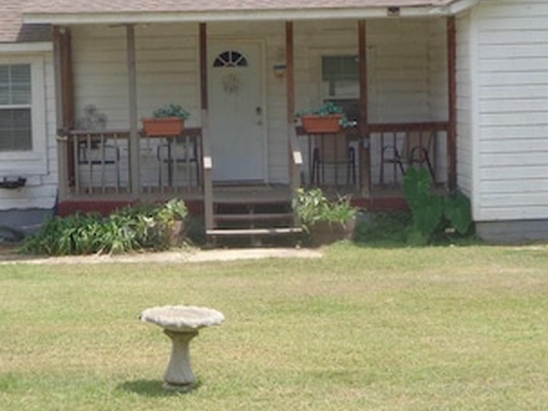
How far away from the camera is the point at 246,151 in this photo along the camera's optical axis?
17247mm

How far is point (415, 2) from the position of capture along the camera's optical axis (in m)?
15.0

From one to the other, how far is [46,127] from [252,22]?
10.7 feet

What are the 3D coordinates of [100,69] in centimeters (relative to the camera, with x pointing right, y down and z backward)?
(-245, -192, -1686)

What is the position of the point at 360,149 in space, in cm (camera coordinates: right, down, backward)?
(114, -74, -1571)

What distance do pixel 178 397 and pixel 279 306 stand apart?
3.23m

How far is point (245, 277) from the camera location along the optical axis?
12.1 metres

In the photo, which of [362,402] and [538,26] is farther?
[538,26]

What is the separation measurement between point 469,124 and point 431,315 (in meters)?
5.39

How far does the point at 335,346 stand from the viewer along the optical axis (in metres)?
8.68

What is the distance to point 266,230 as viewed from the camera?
1445cm

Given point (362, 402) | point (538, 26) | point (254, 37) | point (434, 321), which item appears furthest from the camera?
point (254, 37)

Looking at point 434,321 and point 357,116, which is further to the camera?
point 357,116

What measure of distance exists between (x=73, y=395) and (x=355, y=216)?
25.7 ft

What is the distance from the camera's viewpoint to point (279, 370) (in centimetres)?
793

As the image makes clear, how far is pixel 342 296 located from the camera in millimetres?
10853

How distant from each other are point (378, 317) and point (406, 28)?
834cm

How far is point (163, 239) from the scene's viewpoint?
1433 centimetres

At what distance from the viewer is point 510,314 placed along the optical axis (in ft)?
32.3

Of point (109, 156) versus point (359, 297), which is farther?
point (109, 156)

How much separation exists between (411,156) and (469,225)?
2010 millimetres

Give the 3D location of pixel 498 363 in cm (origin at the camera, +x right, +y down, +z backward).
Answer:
(150, 105, -801)

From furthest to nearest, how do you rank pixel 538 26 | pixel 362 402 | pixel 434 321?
pixel 538 26 > pixel 434 321 > pixel 362 402
